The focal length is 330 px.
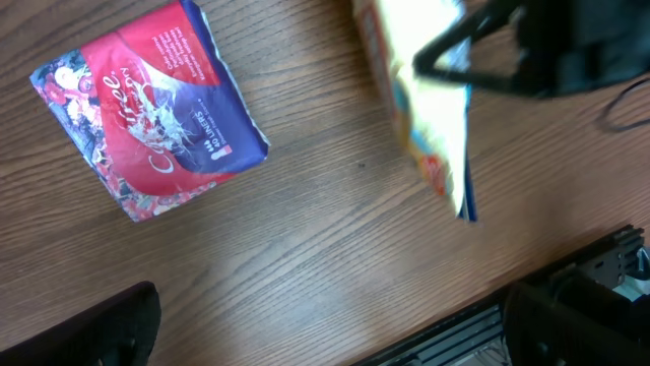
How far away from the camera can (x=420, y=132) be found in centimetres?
23.6

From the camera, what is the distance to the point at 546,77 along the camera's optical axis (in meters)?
0.170

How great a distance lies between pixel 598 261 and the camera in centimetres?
45.8

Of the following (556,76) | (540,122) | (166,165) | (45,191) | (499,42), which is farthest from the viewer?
(540,122)

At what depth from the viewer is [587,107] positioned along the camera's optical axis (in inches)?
16.12

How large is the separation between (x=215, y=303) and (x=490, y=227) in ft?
1.120

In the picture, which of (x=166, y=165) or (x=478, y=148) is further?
(x=478, y=148)

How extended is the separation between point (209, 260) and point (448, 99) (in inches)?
10.56

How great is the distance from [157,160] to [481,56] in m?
0.336

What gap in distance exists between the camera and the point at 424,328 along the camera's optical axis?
1.429 ft

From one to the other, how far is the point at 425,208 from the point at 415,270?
0.081m

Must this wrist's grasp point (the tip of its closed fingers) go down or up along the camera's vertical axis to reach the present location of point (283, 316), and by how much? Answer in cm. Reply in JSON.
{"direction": "down", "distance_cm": 11.8}

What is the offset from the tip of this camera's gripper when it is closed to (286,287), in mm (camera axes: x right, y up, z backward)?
(-42, -81, -271)

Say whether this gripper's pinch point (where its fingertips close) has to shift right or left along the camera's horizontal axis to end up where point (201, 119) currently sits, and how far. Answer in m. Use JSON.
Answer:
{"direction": "left", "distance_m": 0.092}

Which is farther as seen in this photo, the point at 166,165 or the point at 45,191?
the point at 45,191

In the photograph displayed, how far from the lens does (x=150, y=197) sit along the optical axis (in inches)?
9.98

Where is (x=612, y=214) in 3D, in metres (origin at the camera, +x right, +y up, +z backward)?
(0.414, -0.043, -0.471)

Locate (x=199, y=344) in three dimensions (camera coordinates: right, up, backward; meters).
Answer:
(-0.138, -0.175, -0.357)

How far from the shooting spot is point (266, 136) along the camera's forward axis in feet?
1.045

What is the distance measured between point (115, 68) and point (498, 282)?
1.607 feet

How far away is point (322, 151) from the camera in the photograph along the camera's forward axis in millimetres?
336

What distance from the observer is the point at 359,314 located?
1.321ft

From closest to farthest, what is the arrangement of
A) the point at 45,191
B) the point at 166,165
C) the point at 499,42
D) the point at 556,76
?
1. the point at 556,76
2. the point at 166,165
3. the point at 45,191
4. the point at 499,42

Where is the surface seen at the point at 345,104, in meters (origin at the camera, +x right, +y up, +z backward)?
(0.020, 0.080, -0.330)

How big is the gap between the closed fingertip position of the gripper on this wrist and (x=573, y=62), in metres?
0.162

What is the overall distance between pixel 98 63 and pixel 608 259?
634 millimetres

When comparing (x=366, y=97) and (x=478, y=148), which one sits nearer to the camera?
(x=366, y=97)
